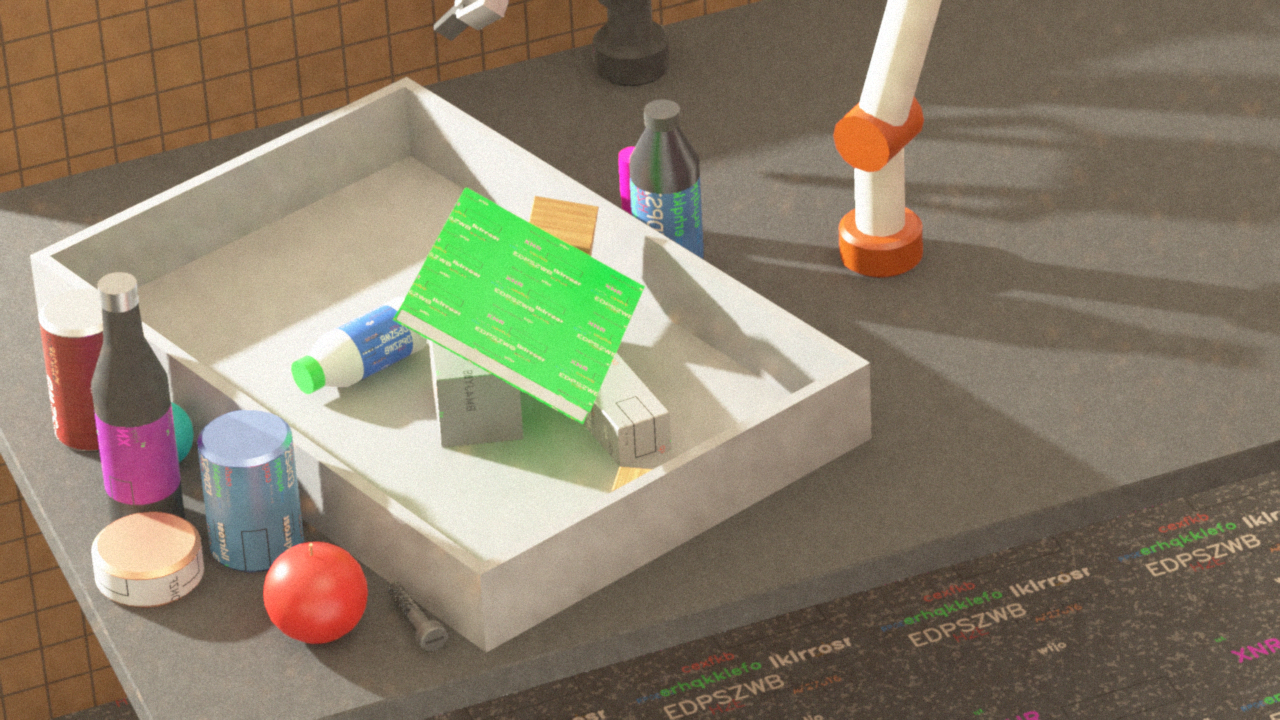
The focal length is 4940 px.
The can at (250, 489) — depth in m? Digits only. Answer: 3.83
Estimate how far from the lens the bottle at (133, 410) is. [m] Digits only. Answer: 3.84
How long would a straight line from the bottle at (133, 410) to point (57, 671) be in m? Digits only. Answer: 0.95
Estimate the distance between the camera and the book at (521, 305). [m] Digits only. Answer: 3.94
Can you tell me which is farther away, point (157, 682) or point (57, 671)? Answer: point (57, 671)
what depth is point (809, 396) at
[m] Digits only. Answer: 3.92
